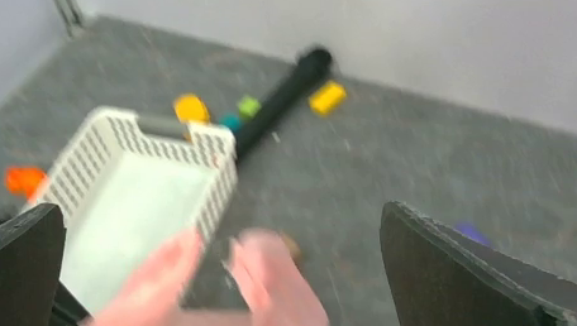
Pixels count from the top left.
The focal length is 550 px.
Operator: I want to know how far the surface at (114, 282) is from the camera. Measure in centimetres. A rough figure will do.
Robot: Estimated at 64 centimetres.
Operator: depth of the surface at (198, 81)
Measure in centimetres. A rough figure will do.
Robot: The depth is 85 centimetres.
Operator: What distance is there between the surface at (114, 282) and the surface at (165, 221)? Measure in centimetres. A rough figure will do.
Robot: ~10 centimetres
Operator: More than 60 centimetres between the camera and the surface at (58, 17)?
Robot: yes
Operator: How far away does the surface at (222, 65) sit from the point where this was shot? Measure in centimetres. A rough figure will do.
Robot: 87 centimetres.
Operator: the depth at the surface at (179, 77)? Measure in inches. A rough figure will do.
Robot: Somewhere near 34 inches.
